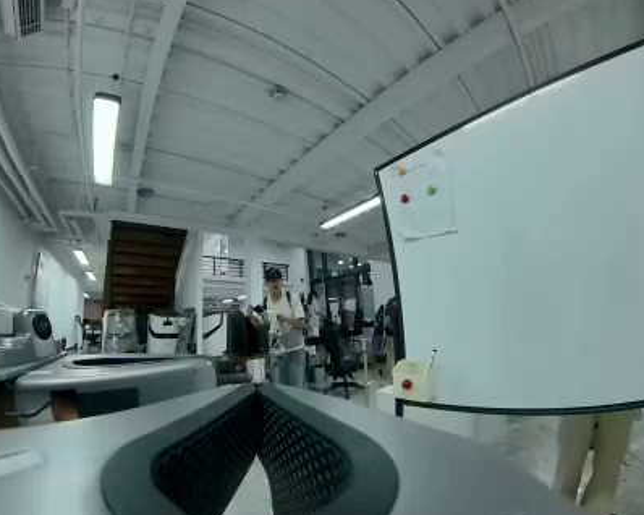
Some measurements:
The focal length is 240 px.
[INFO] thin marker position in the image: (434, 355)
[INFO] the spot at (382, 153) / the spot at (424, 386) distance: 2.42 m
